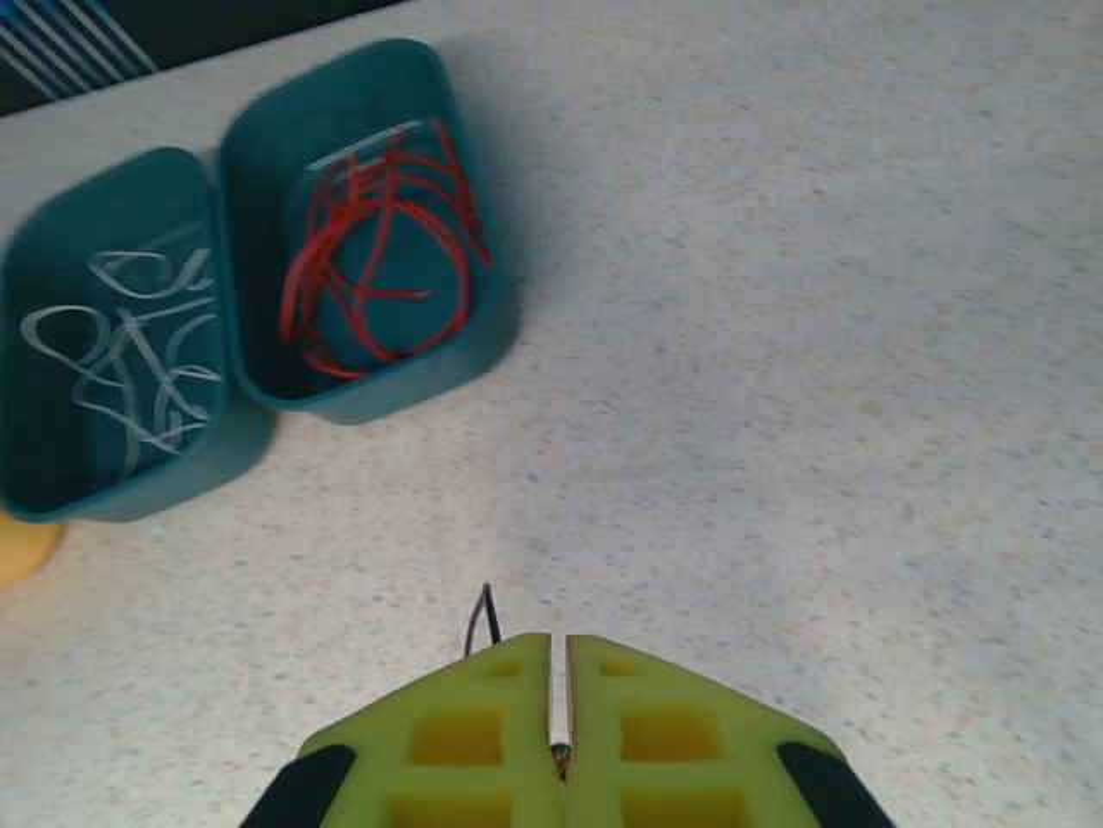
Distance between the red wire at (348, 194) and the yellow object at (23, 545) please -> 31 centimeters
